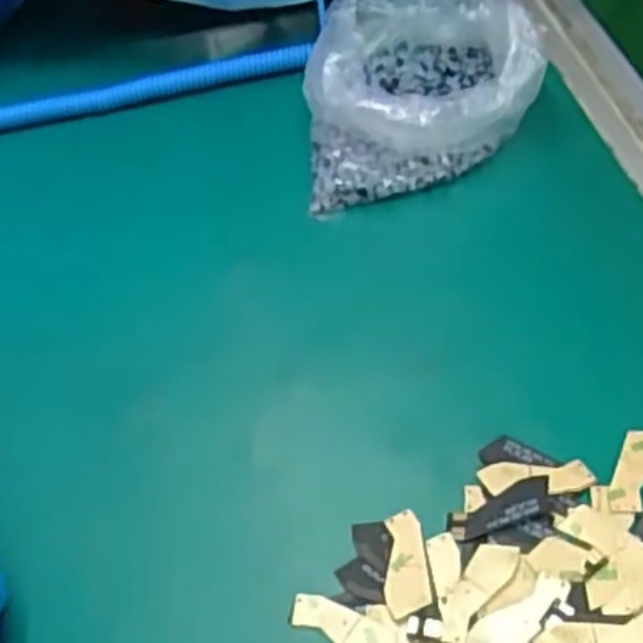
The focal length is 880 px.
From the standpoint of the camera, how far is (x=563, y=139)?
41.1 centimetres

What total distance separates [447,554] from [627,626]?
0.058 metres

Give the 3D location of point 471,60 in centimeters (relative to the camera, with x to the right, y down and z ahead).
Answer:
(7.9, -13.6, 45.5)

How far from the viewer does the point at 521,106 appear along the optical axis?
40.0 centimetres

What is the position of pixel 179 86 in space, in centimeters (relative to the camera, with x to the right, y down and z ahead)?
(-7.5, -12.5, 47.3)

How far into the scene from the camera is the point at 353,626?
27.1 cm

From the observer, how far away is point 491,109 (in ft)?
1.284

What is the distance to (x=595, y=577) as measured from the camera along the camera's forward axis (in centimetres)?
26.7

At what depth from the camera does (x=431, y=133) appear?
390 millimetres

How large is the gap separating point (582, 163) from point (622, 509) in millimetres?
180

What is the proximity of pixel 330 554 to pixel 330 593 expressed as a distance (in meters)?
0.013

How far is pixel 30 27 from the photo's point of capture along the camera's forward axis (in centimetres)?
53.7

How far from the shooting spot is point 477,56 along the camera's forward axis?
0.453 m

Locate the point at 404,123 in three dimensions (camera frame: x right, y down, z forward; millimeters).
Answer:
(37, -87, 385)

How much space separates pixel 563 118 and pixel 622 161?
4.0cm

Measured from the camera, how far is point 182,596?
0.297 metres
